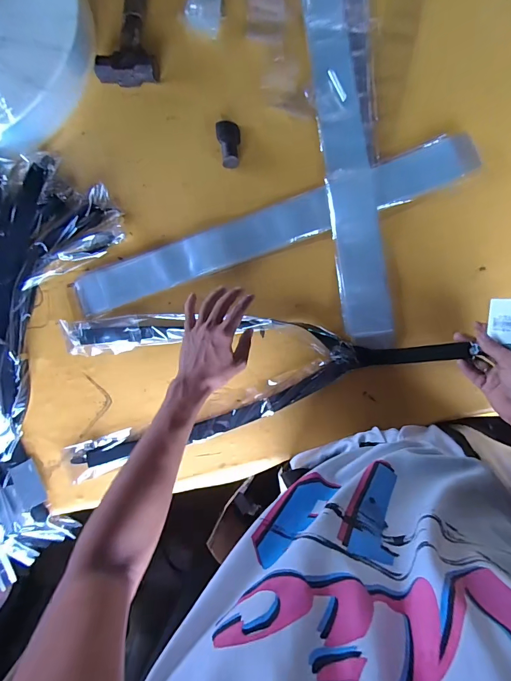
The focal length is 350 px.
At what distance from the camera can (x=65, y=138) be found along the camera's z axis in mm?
598

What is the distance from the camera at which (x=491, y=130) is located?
1.835 feet

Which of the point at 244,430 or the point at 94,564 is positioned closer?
the point at 94,564

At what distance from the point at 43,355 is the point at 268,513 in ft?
1.550

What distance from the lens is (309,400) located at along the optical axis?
56.5cm

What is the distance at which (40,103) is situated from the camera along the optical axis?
0.568 metres

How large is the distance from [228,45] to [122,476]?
0.689 metres

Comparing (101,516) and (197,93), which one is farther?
(197,93)

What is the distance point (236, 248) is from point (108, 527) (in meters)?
0.424

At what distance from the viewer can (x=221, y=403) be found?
0.563 metres

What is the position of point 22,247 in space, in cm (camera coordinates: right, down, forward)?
(-38.3, -15.2, 58.2)

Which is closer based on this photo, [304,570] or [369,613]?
[369,613]

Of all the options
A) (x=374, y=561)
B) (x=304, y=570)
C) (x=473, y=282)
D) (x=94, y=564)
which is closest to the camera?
(x=304, y=570)

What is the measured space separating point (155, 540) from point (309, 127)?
2.091 ft

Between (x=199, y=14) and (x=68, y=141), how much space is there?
0.311 meters

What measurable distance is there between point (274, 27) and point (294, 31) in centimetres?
3.6

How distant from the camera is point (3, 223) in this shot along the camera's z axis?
571 millimetres

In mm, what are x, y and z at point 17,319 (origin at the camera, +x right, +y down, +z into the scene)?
(-382, -34, 569)

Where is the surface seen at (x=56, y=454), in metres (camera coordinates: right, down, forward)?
(-0.329, 0.188, 0.587)

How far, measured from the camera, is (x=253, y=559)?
27.8cm

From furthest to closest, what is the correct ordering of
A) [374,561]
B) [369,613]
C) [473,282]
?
[473,282] > [374,561] > [369,613]

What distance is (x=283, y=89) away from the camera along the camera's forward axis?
589 millimetres

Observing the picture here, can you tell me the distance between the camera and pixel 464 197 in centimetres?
55.9
